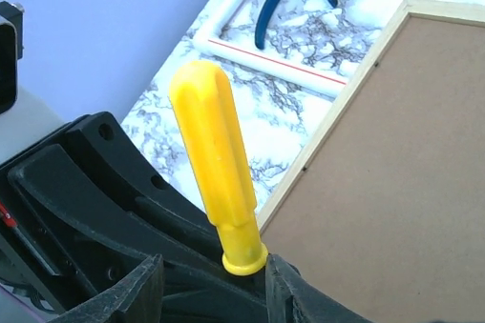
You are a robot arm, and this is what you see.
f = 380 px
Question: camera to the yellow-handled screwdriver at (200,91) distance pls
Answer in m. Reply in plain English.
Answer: The yellow-handled screwdriver at (200,91) lies at roughly 0.106 metres from the camera.

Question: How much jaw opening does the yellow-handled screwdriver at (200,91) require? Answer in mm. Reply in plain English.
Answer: To fit around the yellow-handled screwdriver at (200,91), the fingers should spread 18 millimetres.

